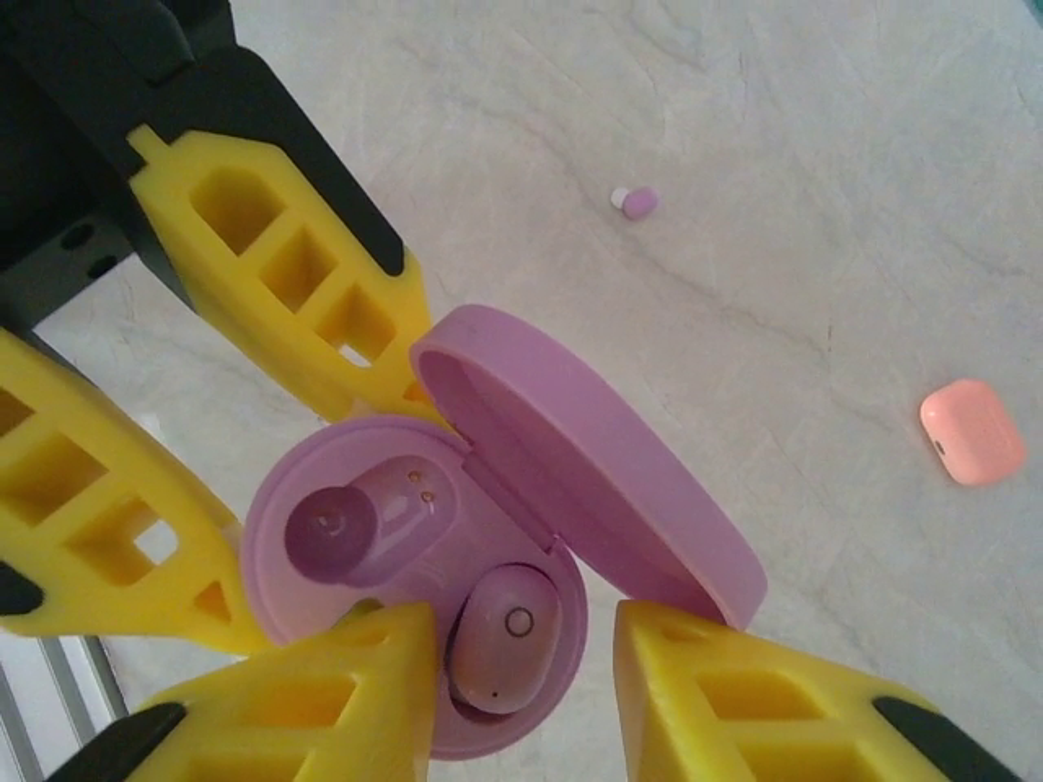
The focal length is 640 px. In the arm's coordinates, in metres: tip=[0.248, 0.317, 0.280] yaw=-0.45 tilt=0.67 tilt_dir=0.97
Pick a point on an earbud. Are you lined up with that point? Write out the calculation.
Earbud: at (509, 628)
Going straight down, the gripper lands at: (523, 633)
Offset right in the picture ≈ -0.002 m
Offset up in the picture ≈ 0.001 m
Picture right, in the arm's axes = (cos(yaw), sin(yaw)) = (cos(-0.45), sin(-0.45)) = (0.900, -0.435)
Picture up, in the arm's axes = (-sin(yaw), cos(yaw)) = (0.435, 0.900)
Move = offset right × picture right + offset up × picture up = -0.002 × (0.900, -0.435) + 0.001 × (0.435, 0.900) = (-0.001, 0.002) m
New position = tip + move = (0.248, 0.317) + (-0.001, 0.002) = (0.247, 0.319) m
Distance to move = √((-0.001)² + 0.002²) = 0.002 m
Lined up (within 0.02 m)? 0.002 < 0.02, so yes
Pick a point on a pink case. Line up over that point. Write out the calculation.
Pink case: at (975, 439)
Going straight down, the gripper lands at: (523, 633)
Offset right in the picture ≈ 0.292 m
Offset up in the picture ≈ 0.062 m
Picture right, in the arm's axes = (cos(yaw), sin(yaw)) = (cos(-0.45), sin(-0.45)) = (0.900, -0.435)
Picture up, in the arm's axes = (-sin(yaw), cos(yaw)) = (0.435, 0.900)
Move = offset right × picture right + offset up × picture up = 0.292 × (0.900, -0.435) + 0.062 × (0.435, 0.900) = (0.290, -0.071) m
New position = tip + move = (0.248, 0.317) + (0.290, -0.071) = (0.538, 0.246) m
Distance to move = √(0.290² + (-0.071)²) = 0.299 m
Lined up before moving (within 0.02 m)? 0.299 ≥ 0.02, so no
